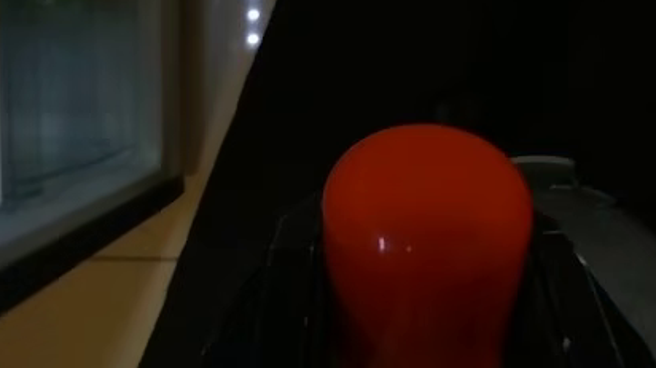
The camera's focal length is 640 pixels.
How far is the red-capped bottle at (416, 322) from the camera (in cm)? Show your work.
Actual size ≈ 2.1 cm
Opposite edges: (337, 322), (504, 323)
Size in pixels = √((504 - 337)² + (323 - 322)²) = 167 px
Depth = focal length · actual size / size in pixels = 640 · 2.1 / 167 = 8.0 cm
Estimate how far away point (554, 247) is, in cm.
8.5
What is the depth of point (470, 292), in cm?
7.2
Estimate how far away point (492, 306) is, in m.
0.076
